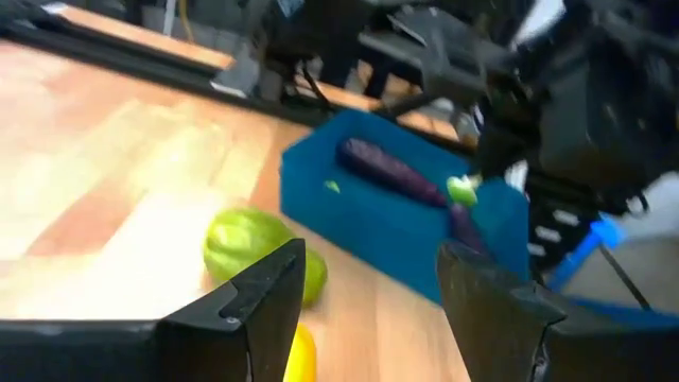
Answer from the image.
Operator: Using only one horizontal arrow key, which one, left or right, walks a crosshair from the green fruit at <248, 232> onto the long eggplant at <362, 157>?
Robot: right
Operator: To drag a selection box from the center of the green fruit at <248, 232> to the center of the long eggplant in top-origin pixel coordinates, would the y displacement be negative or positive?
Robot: negative
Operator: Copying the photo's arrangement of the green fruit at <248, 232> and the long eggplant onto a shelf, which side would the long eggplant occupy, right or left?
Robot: right
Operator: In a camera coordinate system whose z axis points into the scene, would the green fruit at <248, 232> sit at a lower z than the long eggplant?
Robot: yes
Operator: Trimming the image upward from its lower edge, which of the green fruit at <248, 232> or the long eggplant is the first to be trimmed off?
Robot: the green fruit
